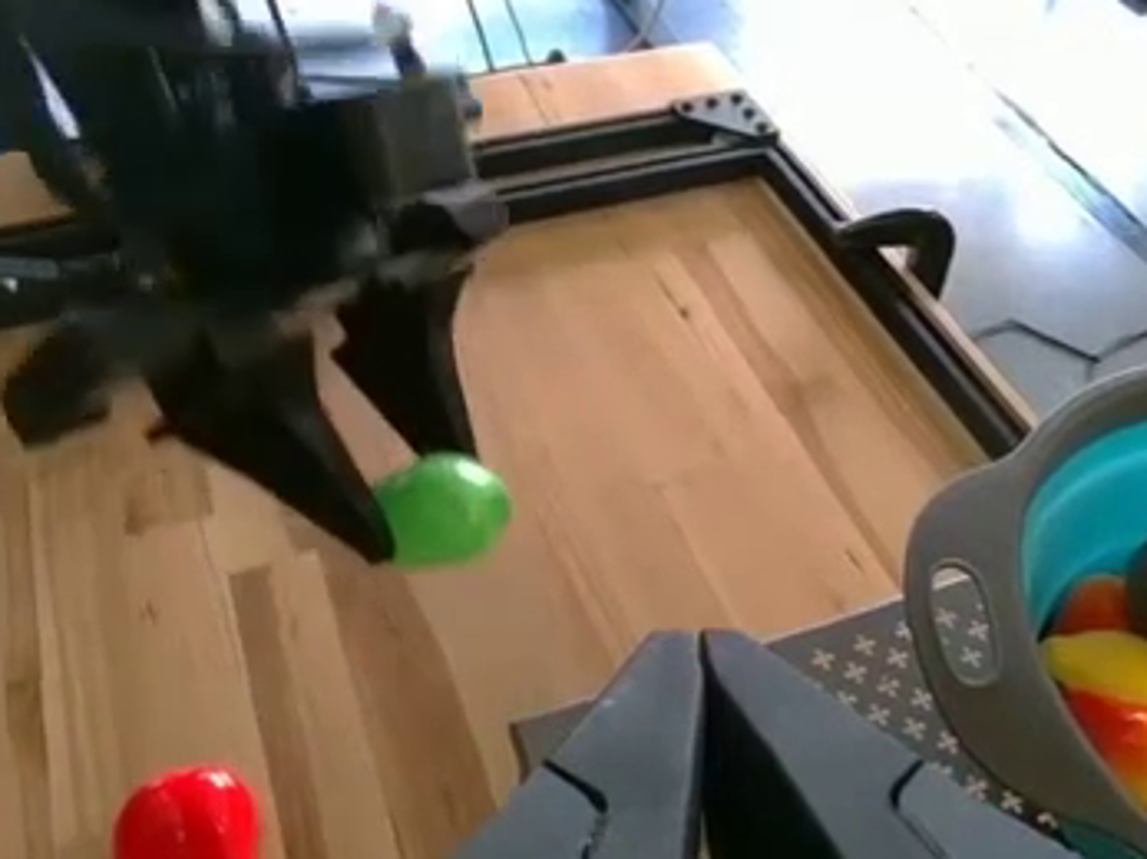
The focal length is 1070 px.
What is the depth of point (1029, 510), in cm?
29.8
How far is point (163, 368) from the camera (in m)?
0.292
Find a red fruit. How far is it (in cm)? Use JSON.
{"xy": [186, 817], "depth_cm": 41.8}
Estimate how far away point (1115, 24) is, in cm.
280.1
